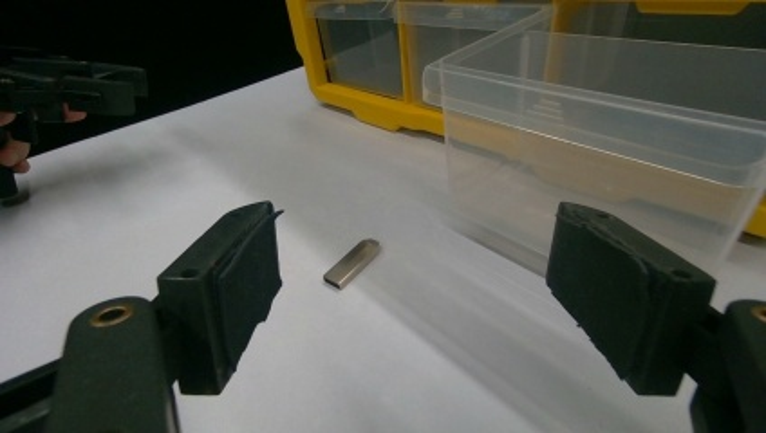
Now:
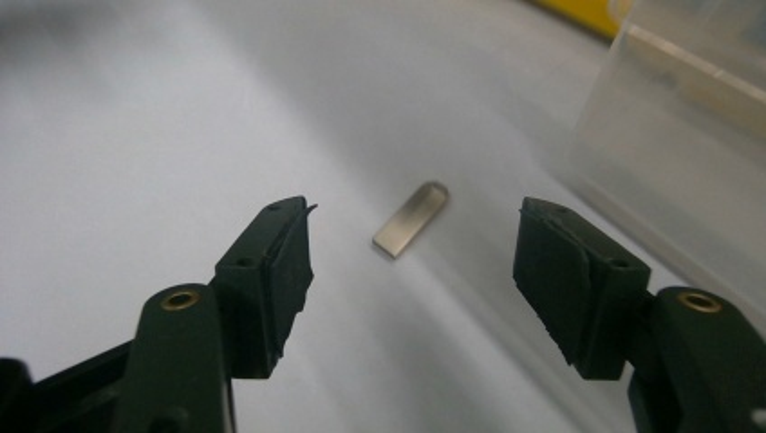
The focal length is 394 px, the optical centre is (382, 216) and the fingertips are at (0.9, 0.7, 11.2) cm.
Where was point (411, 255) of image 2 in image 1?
[353, 286]
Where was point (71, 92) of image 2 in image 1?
[105, 212]
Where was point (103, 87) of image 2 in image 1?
[131, 207]
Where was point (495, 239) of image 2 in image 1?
[420, 272]
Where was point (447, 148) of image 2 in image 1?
[379, 220]
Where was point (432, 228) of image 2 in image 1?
[369, 268]
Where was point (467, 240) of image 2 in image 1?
[394, 273]
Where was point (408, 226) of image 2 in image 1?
[350, 266]
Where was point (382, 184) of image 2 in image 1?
[329, 244]
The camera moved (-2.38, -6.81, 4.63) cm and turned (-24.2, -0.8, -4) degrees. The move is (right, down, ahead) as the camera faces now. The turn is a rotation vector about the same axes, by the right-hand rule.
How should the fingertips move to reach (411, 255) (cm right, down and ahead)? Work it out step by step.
Match in image 1: (353, 286)
Lens distortion: small
Corrected for the turn = (353, 286) rotated by (24.2, 0.8, 4) degrees = (359, 115)
Shift in y = 115 − 255 = -140 px
Pixels from centre = 115 − 216 = -101 px
Depth = (focal length × move down − pixels from centre × move ahead) / shift = (394 × (-6.81) − (-101) × 4.63) / (-140) = (-2683.14 − (-467.63)) / (-140) = -2215.51 / (-140) = 15.8 cm
Right of the camera = (x − centre x) × depth / focal length = (411 − 382) × 15.8 / 394 = 1.2 cm
Down from the camera = (y − centre y) × depth / focal length = (255 − 216) × 15.8 / 394 = 1.6 cm
From the fingertips = (right, down, depth) − fingertips = (1.2, 1.6, 15.8) − (0.9, 0.7, 11.2) = (0.3, 0.9, 4.6) cm
Between the fingers? no
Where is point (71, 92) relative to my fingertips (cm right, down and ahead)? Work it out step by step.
Match in image 1: (105, 212)
Lens distortion: small
Corrected for the turn = (105, 212) rotated by (24.2, 0.8, 4) degrees = (90, 13)
Shift in y = 13 − 92 = -79 px
Pixels from centre = 13 − 216 = -203 px
Depth = (focal length × move down − pixels from centre × move ahead) / shift = (394 × (-6.81) − (-203) × 4.63) / (-79) = (-2683.14 − (-939.89)) / (-79) = -1743.25 / (-79) = 22.1 cm
Right of the camera ≈ -17.7 cm
Down from the camera ≈ -7.0 cm
From the fingertips = (right, down, depth) − fingertips = (-17.7, -7.0, 22.1) − (0.9, 0.7, 11.2) = (-18.6, -7.7, 10.9) cm
Between the fingers? no
